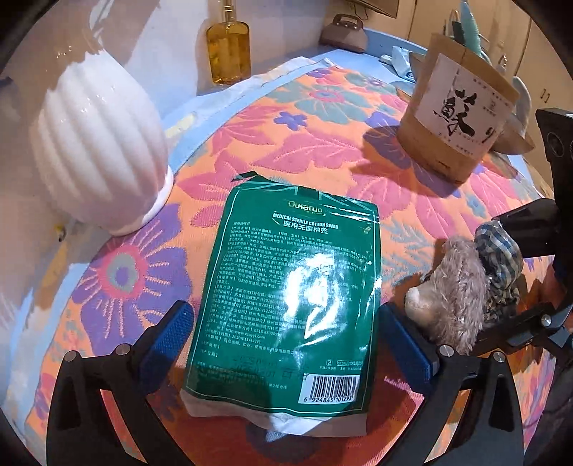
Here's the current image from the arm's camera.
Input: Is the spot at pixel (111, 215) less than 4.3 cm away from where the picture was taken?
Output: No.
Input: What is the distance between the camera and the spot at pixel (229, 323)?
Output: 9.9 cm.
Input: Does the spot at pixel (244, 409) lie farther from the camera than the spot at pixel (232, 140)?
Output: No.
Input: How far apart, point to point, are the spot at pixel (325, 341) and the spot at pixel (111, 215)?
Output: 14.1 cm.
